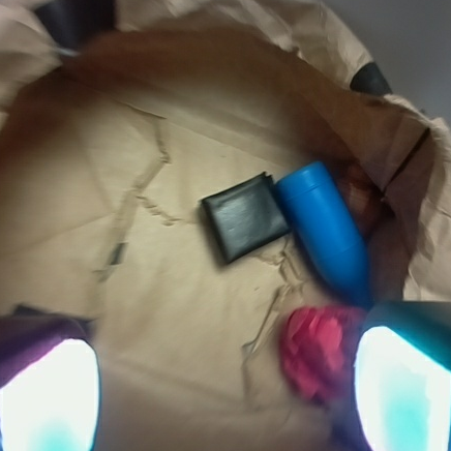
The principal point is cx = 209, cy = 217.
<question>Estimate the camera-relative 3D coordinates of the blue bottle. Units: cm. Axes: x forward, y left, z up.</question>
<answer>(23.5, -8.3, -1.0)</answer>
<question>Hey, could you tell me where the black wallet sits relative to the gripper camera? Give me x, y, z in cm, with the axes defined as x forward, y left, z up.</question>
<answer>(24.3, -2.5, -0.1)</answer>
